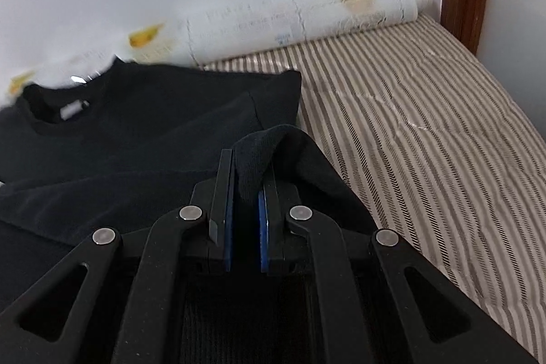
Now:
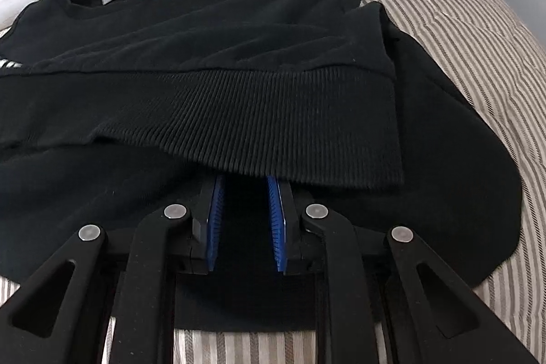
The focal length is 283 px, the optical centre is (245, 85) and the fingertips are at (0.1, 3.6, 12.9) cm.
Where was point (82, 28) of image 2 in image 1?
[43, 145]
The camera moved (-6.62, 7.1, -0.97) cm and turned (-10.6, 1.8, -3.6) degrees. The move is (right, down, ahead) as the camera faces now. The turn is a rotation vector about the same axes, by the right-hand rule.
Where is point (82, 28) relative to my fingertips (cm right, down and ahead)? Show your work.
Same point in image 1: (43, 145)
Lens distortion: too large to triangulate
Estimated depth ≈ 26.3 cm
Right of the camera ≈ -17.6 cm
Down from the camera ≈ -6.1 cm
Offset = (right, down, depth) - fingertips = (-17.6, -6.1, 26.3) - (0.1, 3.6, 12.9) = (-17.7, -9.7, 13.4) cm
Between the fingers? no
